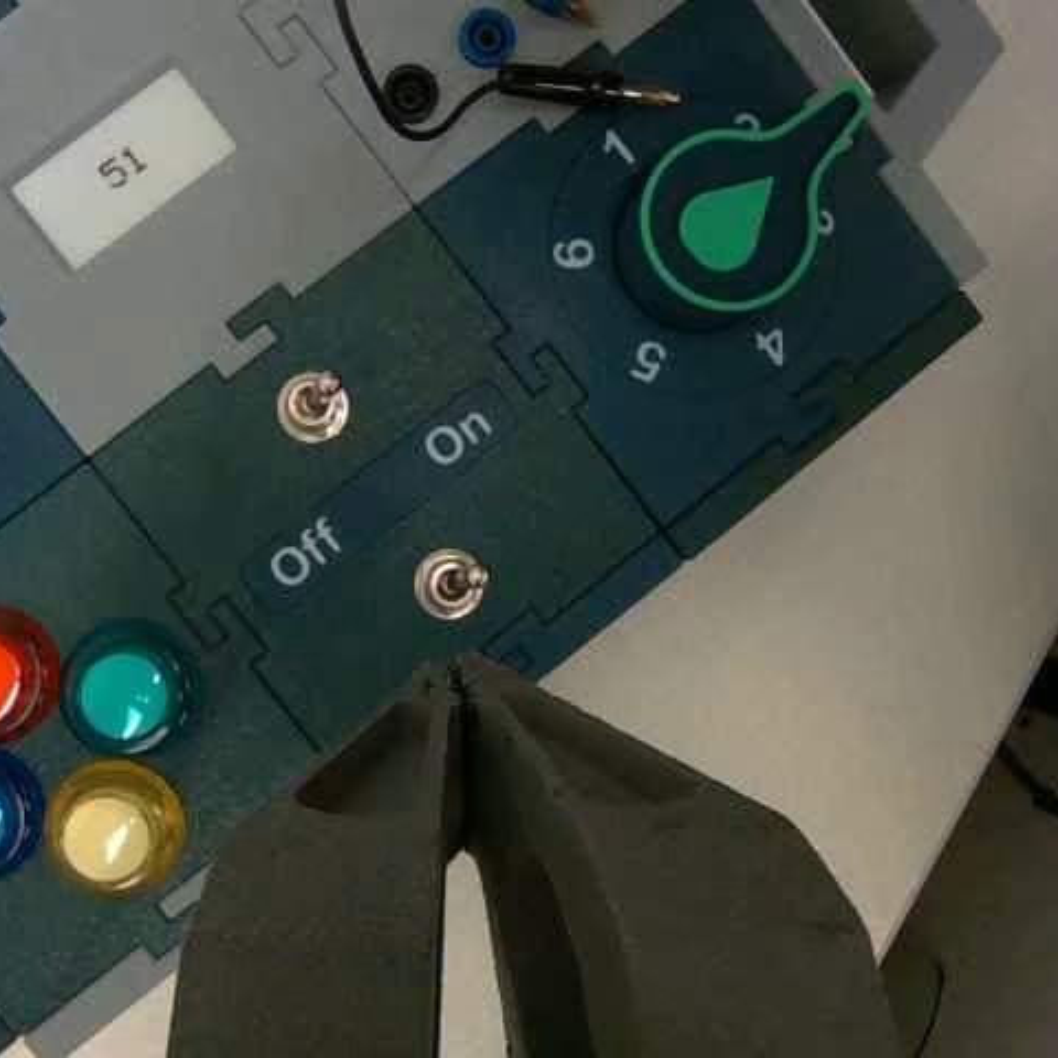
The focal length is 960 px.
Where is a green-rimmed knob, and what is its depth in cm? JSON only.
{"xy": [721, 221], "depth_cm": 21.5}
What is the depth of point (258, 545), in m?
0.230
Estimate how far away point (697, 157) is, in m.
0.215
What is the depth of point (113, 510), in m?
0.228
